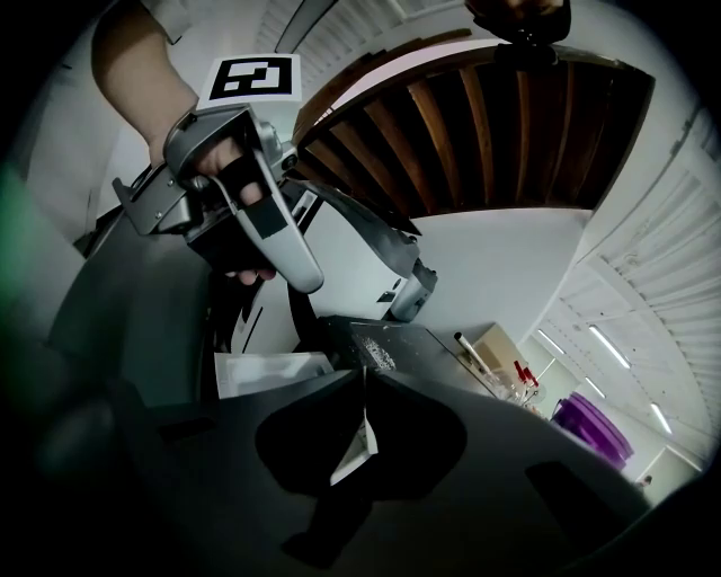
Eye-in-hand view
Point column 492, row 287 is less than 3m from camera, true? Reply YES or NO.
YES

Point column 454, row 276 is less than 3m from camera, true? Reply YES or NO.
YES

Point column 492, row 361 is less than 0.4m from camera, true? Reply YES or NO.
NO

